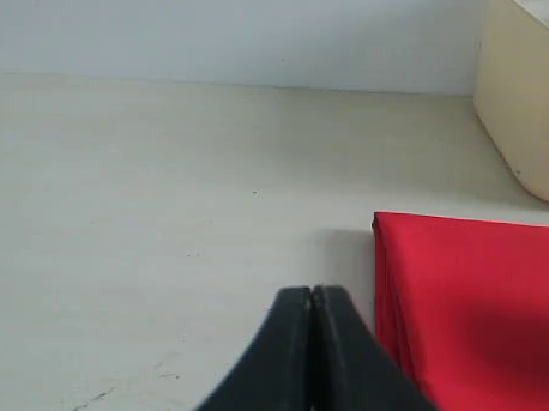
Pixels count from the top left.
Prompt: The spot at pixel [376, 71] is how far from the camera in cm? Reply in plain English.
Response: Looks like 65.9 cm.

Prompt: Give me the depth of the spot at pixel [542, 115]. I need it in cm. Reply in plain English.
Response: About 47.0 cm from the camera.

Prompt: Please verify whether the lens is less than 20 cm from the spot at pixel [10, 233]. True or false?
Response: False.

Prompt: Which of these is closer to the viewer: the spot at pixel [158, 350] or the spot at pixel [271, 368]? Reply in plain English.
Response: The spot at pixel [271, 368], I think.

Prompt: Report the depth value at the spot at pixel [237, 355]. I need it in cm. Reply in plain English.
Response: Depth: 35.5 cm.

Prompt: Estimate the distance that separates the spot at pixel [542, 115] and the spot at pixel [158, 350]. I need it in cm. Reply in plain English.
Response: It's about 34.6 cm.

